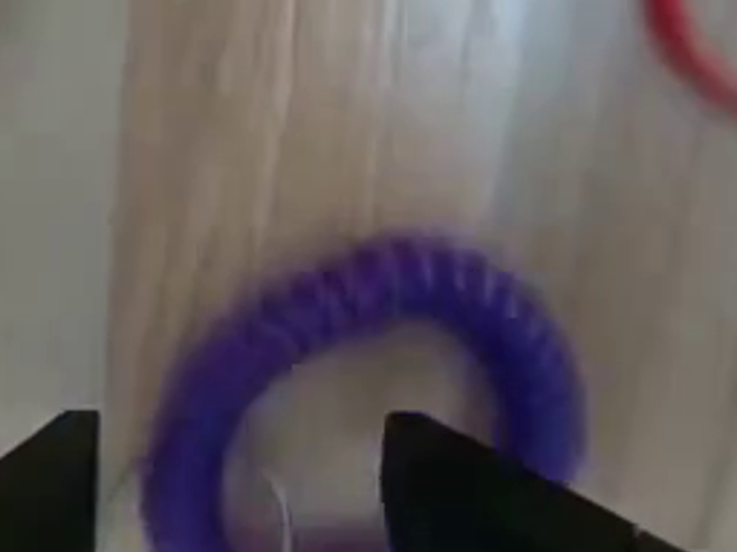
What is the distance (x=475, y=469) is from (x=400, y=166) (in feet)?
0.122

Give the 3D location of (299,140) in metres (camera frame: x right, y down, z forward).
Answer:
(-0.008, -0.015, 0.108)

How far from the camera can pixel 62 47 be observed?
100 mm

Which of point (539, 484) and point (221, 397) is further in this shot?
point (221, 397)

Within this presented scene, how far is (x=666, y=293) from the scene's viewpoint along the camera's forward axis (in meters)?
0.121

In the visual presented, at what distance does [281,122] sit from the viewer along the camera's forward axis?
10.7cm

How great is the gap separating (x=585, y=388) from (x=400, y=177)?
35 mm

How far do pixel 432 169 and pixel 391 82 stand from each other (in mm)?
11

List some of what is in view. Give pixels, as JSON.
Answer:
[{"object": "purple band", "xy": [365, 443]}]

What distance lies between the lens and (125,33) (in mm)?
101

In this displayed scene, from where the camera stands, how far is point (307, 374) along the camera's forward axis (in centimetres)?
11.6

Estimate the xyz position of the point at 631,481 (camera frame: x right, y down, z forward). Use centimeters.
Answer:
(3.2, 2.6, 12.8)

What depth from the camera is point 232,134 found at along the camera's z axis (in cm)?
10.7

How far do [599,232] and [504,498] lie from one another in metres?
0.044

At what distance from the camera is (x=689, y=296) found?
12.2 centimetres

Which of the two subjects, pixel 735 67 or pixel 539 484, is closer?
pixel 539 484

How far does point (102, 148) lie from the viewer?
0.342ft

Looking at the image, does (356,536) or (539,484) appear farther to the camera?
(356,536)
